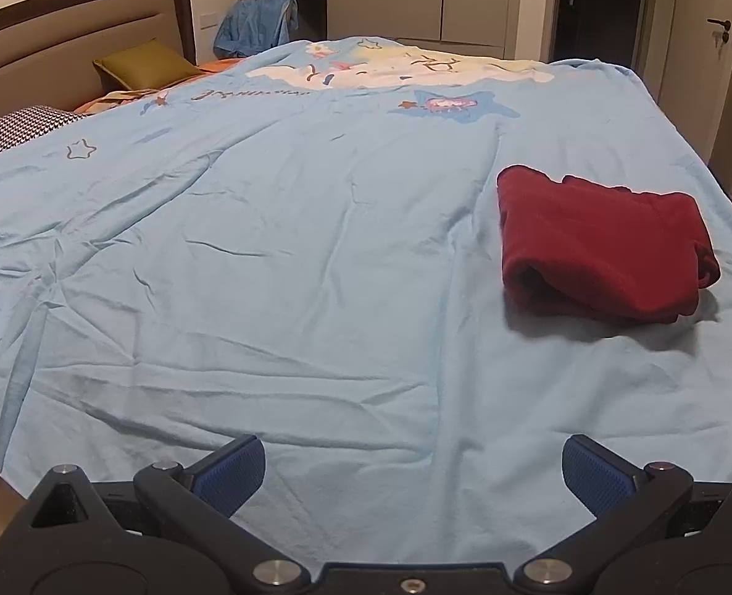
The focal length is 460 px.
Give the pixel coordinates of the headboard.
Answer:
(37, 43)

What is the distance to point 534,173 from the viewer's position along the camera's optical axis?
0.558 meters

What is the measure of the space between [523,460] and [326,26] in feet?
11.027

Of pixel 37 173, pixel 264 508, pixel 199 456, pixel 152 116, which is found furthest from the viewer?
pixel 152 116

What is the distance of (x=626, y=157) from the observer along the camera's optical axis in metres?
0.711

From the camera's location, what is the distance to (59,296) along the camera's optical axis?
18.07 inches

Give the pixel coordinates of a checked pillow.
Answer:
[13, 131]

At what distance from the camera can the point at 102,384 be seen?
38.1 cm

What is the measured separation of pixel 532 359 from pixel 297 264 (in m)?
0.261

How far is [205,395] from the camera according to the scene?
1.193 feet

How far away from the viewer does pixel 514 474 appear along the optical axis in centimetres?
29.0

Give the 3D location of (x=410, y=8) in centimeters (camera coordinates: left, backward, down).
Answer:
(-23.8, -259.0, -188.4)

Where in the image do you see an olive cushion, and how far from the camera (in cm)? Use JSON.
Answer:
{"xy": [145, 63], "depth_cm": 171.4}

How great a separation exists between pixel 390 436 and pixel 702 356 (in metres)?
0.296

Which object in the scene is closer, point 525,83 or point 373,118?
point 373,118

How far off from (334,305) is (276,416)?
0.130 metres

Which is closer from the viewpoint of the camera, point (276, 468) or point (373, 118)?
point (276, 468)

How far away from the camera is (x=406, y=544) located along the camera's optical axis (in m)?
0.263

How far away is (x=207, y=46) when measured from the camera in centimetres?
250.5

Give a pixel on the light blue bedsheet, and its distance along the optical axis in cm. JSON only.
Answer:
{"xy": [285, 272], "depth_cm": 48.1}

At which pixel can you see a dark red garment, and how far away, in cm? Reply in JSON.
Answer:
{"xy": [602, 250], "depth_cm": 40.5}

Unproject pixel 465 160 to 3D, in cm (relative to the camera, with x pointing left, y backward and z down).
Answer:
(-15.0, -69.3, -21.6)
